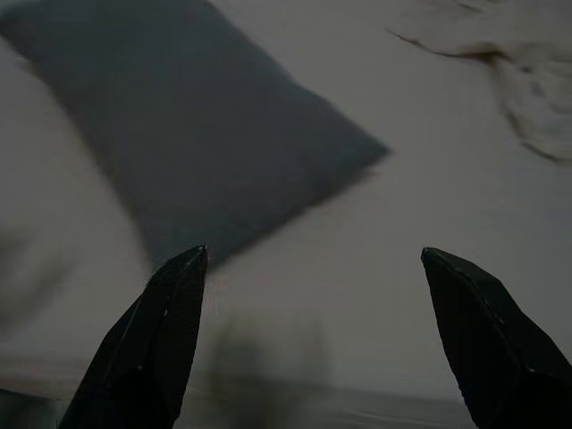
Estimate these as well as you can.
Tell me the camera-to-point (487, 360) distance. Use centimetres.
7.6
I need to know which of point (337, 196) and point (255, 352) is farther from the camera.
point (337, 196)
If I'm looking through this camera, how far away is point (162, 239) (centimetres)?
31.1
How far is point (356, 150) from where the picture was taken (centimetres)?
39.5
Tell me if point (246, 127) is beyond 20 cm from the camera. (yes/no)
Yes
